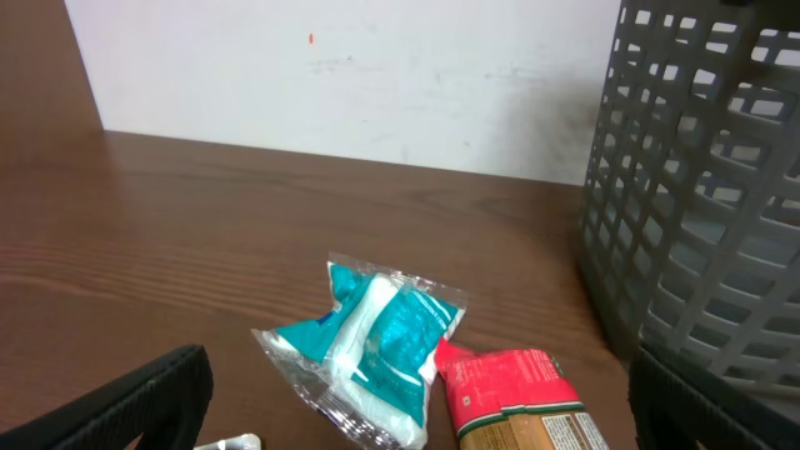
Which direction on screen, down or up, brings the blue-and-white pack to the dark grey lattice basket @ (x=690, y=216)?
Up
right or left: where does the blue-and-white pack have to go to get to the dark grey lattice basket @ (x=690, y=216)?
Right
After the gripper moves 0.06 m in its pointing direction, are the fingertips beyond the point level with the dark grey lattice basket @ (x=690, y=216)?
No
